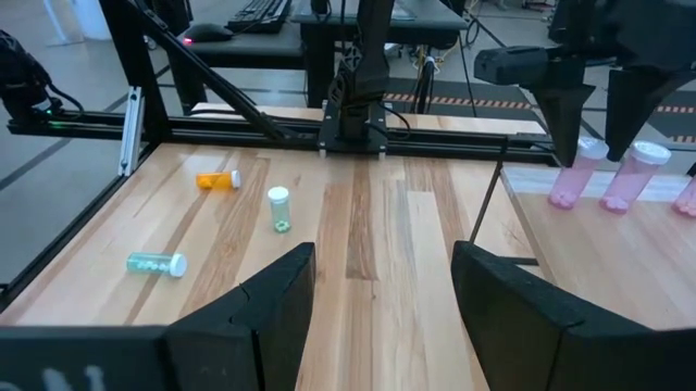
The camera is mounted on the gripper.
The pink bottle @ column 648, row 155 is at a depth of 27.7 centimeters.
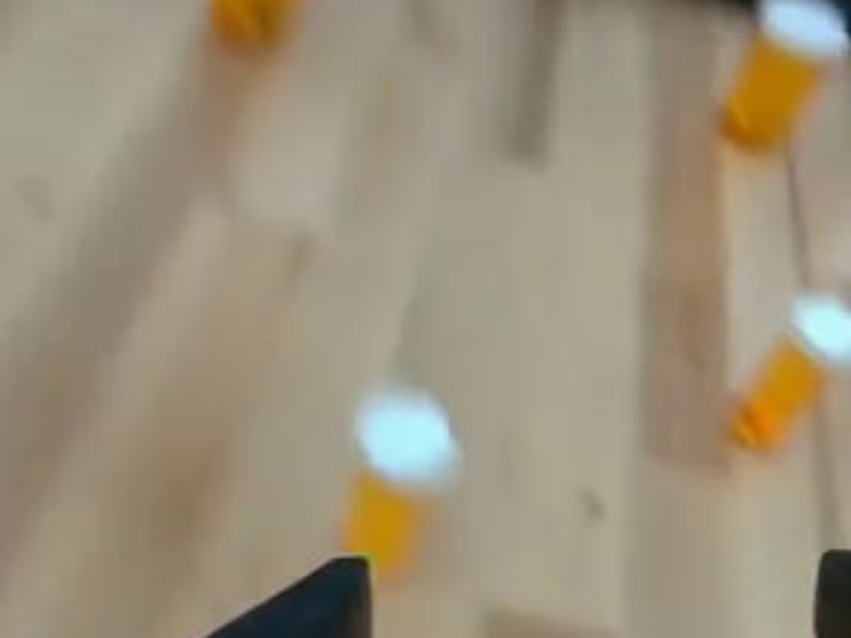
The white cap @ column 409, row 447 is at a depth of 25.8 centimeters.
